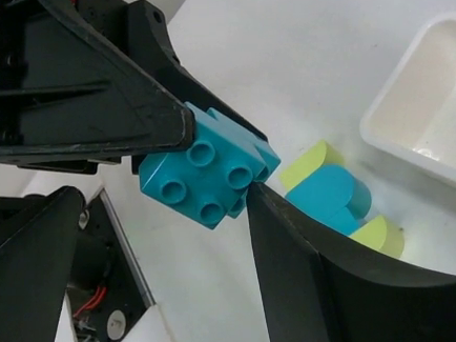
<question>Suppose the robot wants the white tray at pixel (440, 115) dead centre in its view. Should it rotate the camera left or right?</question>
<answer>Right.</answer>
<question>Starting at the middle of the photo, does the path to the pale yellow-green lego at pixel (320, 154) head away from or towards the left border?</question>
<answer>Away from.</answer>
